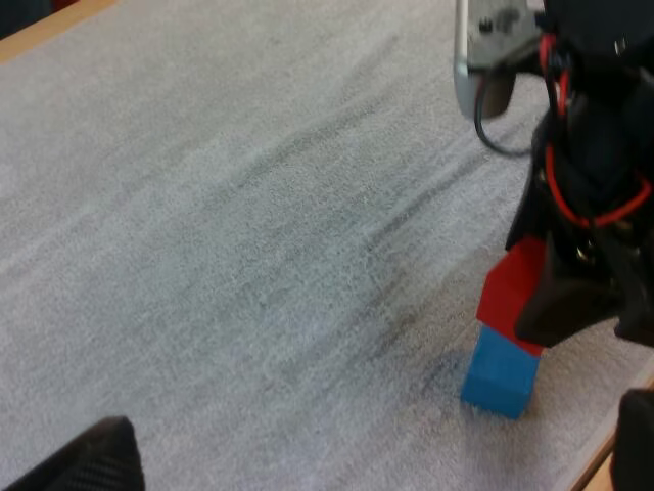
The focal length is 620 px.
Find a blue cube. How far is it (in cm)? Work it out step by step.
Location: (501, 377)
Opposite edges: (471, 363), (533, 383)
Size in pixels = √((533 − 471)² + (383 − 363)²) = 65 px
Actual size ≈ 3.6 cm
Depth = focal length × actual size / size in pixels = 620 × 3.6 / 65 = 34.3 cm
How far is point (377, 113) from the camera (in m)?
0.529
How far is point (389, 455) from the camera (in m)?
0.363
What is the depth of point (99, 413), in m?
0.393
